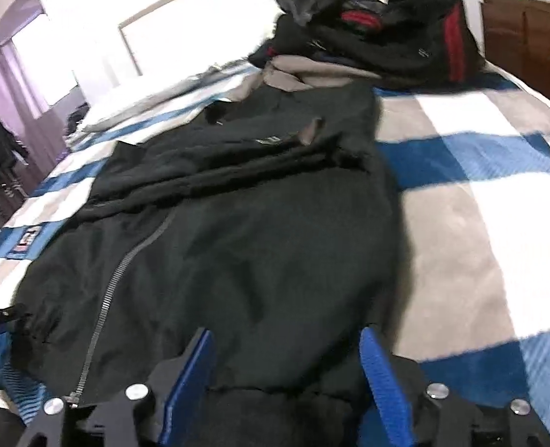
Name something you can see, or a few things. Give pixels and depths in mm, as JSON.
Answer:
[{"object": "black zip-up jacket", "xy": [248, 244], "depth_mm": 282}]

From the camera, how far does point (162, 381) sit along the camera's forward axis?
7.7 centimetres

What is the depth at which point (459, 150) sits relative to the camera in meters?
0.33

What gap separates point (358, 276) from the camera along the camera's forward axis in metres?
0.20

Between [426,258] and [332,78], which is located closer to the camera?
[426,258]

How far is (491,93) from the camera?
0.44 meters

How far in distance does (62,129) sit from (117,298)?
4811 mm

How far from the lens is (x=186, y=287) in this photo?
0.807ft

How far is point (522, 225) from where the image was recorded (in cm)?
20.2

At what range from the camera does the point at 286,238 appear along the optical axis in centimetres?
28.0

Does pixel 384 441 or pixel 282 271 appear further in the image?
pixel 282 271

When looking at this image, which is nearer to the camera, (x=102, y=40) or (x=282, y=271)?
(x=282, y=271)

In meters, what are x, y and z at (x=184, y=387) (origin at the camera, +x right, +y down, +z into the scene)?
(-0.028, 0.048, 0.077)

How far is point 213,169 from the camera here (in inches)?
17.29

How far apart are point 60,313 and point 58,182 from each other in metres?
0.87

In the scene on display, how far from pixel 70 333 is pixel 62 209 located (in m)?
0.58

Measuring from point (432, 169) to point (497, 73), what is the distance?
0.52 metres

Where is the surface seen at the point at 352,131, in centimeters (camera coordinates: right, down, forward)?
(9.9, -12.1, 37.0)
